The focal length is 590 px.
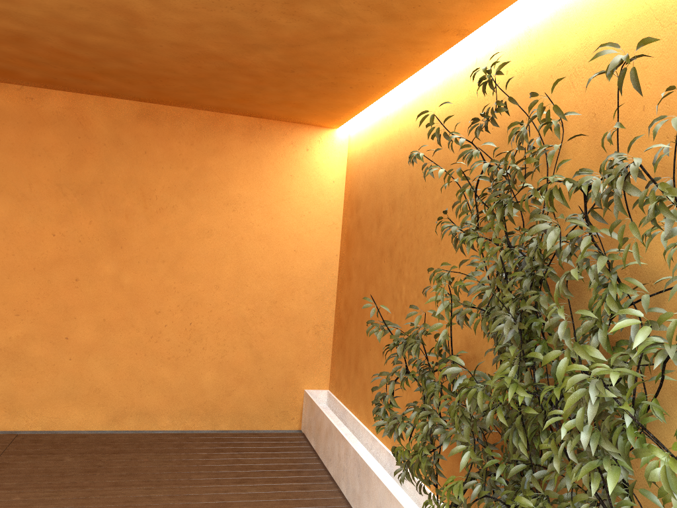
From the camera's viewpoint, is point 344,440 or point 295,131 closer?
point 344,440

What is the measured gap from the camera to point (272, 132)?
18.6 feet

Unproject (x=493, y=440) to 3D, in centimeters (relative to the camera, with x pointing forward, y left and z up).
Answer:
(287, -76, -91)

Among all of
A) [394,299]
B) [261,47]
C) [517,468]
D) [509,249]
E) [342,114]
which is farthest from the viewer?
[342,114]

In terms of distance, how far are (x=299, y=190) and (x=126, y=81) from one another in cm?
185

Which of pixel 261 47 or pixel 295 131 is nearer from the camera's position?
pixel 261 47

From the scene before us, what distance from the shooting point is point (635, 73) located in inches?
64.9

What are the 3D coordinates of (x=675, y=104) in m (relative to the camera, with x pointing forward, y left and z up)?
(1.95, -1.12, 0.50)

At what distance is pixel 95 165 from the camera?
525 cm

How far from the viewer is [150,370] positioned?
17.7ft

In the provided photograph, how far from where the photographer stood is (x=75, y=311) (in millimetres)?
5227

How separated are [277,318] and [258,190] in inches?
49.4

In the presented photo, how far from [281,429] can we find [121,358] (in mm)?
1661

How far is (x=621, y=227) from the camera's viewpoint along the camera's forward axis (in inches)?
69.2

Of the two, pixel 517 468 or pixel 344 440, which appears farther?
pixel 344 440

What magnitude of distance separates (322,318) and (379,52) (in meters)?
2.96

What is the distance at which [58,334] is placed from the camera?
520 centimetres

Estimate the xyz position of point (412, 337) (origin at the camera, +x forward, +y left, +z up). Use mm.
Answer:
(2790, -351, -398)

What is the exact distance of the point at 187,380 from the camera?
18.0 ft

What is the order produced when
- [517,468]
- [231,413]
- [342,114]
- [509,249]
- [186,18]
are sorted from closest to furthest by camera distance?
[517,468], [509,249], [186,18], [342,114], [231,413]

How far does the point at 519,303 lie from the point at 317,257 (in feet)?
12.5

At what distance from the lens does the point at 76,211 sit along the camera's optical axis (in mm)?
5213

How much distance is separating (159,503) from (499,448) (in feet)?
7.77
